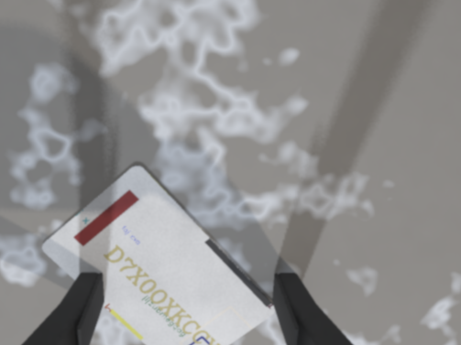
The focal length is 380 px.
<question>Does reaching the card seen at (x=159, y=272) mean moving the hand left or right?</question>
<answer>Left, I think.</answer>
